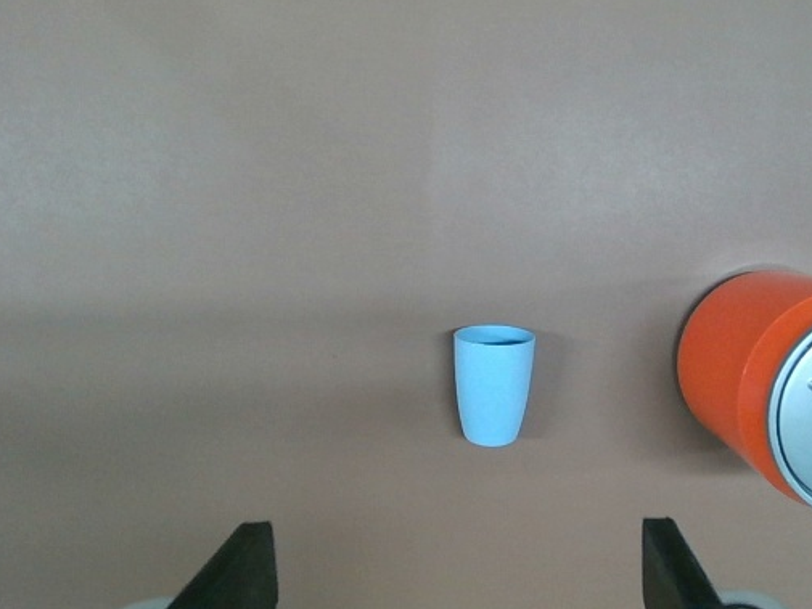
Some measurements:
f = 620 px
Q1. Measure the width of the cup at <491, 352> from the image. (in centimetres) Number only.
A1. 7.1

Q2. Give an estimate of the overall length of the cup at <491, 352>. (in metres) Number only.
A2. 0.120

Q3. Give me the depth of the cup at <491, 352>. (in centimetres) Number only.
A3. 57.2

